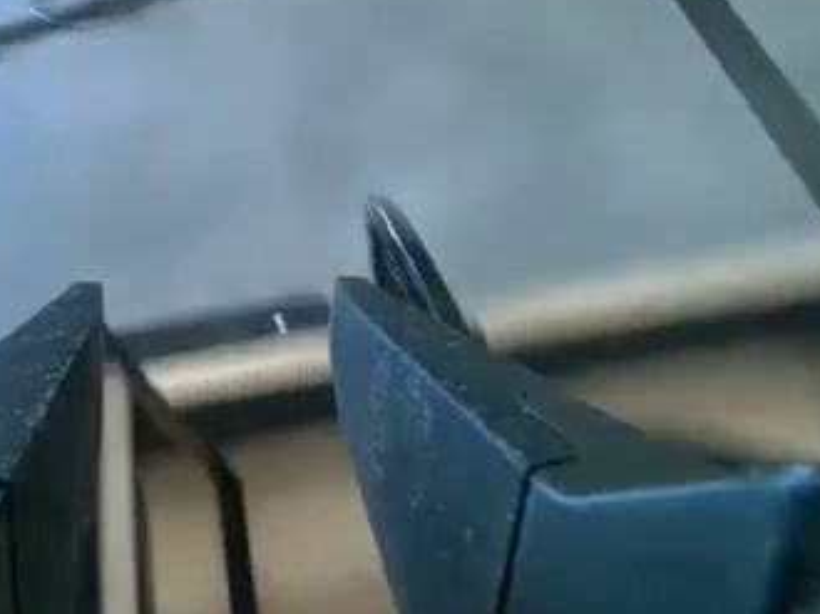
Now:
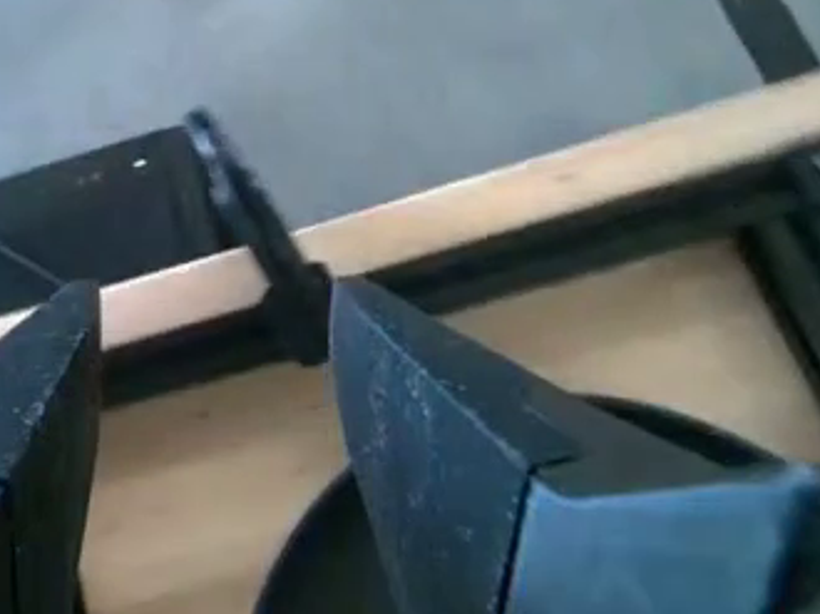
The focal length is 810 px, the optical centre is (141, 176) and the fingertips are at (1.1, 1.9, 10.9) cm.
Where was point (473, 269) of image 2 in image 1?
[577, 357]
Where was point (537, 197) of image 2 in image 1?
[636, 307]
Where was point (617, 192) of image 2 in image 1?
[708, 305]
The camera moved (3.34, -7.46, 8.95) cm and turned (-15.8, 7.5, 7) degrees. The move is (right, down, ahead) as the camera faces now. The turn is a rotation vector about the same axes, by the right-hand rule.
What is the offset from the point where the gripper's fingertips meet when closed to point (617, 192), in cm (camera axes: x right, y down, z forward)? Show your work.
In image 1: (708, 305)
Lens distortion: small
With the camera's turn undone = (708, 305) rotated by (15.8, -7.5, -7) degrees = (562, 20)
Shift in y = 20 - 192 = -172 px
Pixels from centre = 20 - 176 = -156 px
Depth = (focal length * move down - pixels from centre * move ahead) / shift = (810 * (-7.46) - (-156) * 8.95) / (-172) = (-6042.6 - (-1396.2)) / (-172) = -4646.4 / (-172) = 27.0 cm
Right of the camera = (x - centre x) * depth / focal length = (617 - 141) * 27.0 / 810 = 15.9 cm
Down from the camera = (y - centre y) * depth / focal length = (192 - 176) * 27.0 / 810 = 0.5 cm
Offset = (right, down, depth) - fingertips = (15.9, 0.5, 27.0) - (1.1, 1.9, 10.9) = (14.8, -1.4, 16.1) cm
Would closing now pinch that exact spot? no
